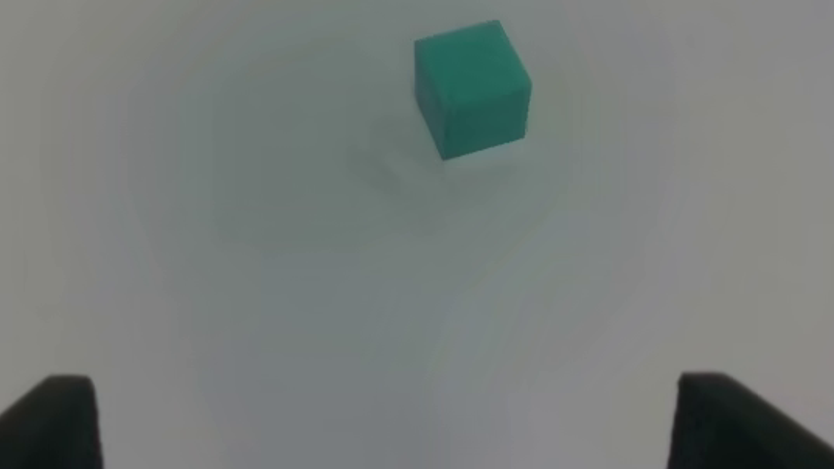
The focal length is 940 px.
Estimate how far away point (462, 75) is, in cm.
39.5
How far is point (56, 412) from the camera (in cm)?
10.6
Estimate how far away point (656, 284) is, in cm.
38.2
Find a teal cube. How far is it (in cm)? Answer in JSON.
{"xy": [472, 79], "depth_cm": 39.3}
